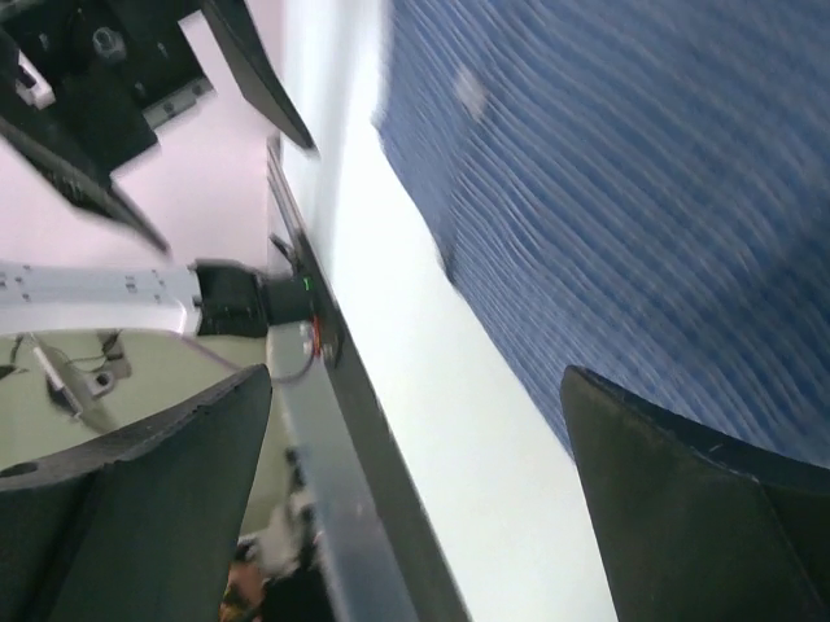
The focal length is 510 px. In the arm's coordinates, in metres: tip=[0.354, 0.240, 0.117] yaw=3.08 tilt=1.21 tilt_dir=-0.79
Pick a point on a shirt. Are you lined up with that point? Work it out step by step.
Shirt: at (637, 195)
Spot straight below the gripper: (624, 335)
Error right in the picture ≈ 0.001 m
Error up in the picture ≈ 0.050 m
Picture right, in the arm's axes = (cos(yaw), sin(yaw)) = (cos(3.08), sin(3.08)) = (-0.998, 0.062)
Picture up, in the arm's axes = (-sin(yaw), cos(yaw)) = (-0.062, -0.998)
Move = error right × picture right + error up × picture up = 0.001 × (-0.998, 0.062) + 0.050 × (-0.062, -0.998) = (-0.004, -0.050) m
Goal = tip + move = (0.354, 0.240) + (-0.004, -0.050) = (0.350, 0.190) m
Length of the move = √((-0.004)² + (-0.050)²) = 0.050 m
Lined up (within 0.02 m)? 0.050 ≥ 0.02, so no
